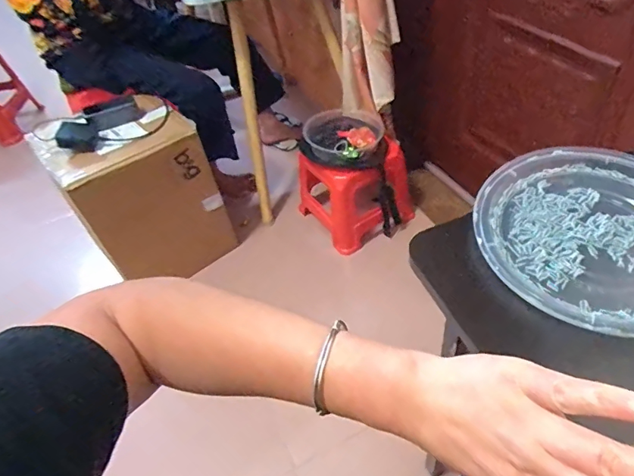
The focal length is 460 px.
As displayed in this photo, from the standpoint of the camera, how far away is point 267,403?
116.6cm

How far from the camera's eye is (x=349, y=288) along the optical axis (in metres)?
1.530

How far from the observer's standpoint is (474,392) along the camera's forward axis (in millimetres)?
232

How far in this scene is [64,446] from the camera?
0.253 metres

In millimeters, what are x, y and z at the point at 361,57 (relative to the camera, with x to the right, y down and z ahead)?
(144, -569, 1430)

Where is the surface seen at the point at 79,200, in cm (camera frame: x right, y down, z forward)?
(-68.1, -10.9, 140.7)

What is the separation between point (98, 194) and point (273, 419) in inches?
31.44

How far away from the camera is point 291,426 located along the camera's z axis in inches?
44.82

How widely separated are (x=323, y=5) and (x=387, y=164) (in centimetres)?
80.4

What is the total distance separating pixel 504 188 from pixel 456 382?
12.10 inches

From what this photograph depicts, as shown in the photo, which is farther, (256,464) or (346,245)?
(346,245)

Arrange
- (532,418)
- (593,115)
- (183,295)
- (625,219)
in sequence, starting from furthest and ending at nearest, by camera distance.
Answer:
(593,115) > (625,219) > (183,295) > (532,418)

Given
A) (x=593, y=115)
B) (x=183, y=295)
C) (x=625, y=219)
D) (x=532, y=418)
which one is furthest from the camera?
(x=593, y=115)

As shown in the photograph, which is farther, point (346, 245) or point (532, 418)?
point (346, 245)

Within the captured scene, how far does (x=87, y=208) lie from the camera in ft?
4.752

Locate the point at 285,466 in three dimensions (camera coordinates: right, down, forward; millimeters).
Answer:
(-70, 542, 1103)

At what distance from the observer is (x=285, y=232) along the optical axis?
1622 mm

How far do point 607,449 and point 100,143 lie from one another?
1.429 metres

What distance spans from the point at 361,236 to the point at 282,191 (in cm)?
44.0

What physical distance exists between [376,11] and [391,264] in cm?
78.6

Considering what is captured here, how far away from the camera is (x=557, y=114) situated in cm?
122.1

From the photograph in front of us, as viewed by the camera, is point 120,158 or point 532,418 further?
point 120,158

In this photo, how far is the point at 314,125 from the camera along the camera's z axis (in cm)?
151.3
